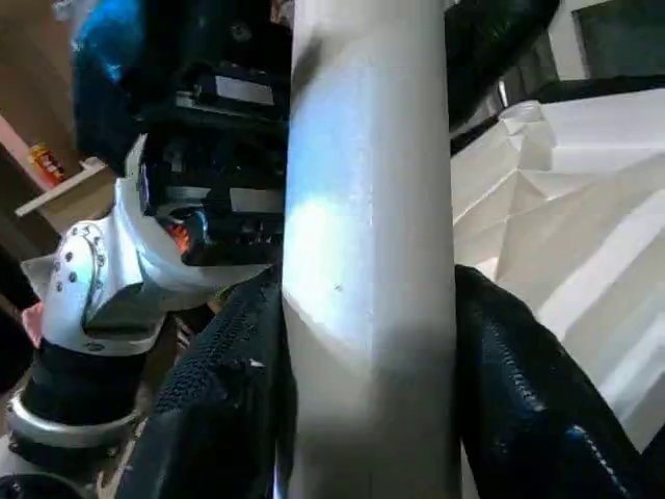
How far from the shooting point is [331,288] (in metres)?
0.080

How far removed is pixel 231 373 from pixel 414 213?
4.5cm

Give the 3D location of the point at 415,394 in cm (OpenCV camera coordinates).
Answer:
(1.5, 2.6, 7.5)

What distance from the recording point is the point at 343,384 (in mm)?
76

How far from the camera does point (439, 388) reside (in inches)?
3.06

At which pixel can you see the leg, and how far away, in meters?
(364, 261), 0.079 meters

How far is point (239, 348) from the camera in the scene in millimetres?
72

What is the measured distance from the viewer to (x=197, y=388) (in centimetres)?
6.4

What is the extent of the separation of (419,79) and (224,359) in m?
0.069

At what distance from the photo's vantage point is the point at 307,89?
0.093m

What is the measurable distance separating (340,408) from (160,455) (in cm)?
3.1

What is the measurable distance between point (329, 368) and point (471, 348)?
0.091ft

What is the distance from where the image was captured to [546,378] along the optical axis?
0.065 metres

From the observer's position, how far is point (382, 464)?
0.237ft

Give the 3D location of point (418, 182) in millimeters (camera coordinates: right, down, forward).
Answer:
(17, -15, 83)
